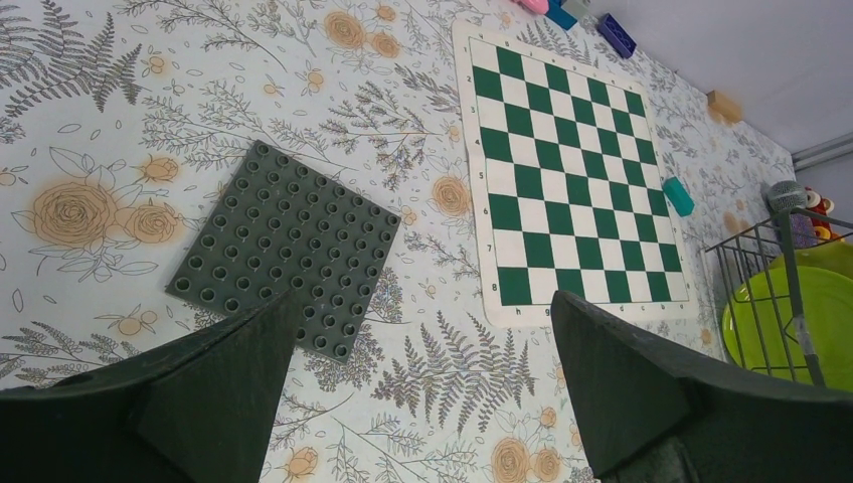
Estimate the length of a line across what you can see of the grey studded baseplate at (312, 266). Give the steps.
Actual size ≈ 12.4 cm
Edges: (211, 215), (370, 295)
Size in pixels = √((370 − 211)² + (295 − 215)²) = 178 px
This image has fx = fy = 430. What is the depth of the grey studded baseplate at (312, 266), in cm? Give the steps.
Distance = focal length × actual size ÷ size in pixels = 430 × 12.4 ÷ 178 = 30.0 cm
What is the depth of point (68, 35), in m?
0.287
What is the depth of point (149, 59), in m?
0.307
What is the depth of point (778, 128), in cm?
77.4
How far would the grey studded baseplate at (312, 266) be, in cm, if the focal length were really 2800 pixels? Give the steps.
Distance = focal length × actual size ÷ size in pixels = 2800 × 12.4 ÷ 178 = 195.1 cm
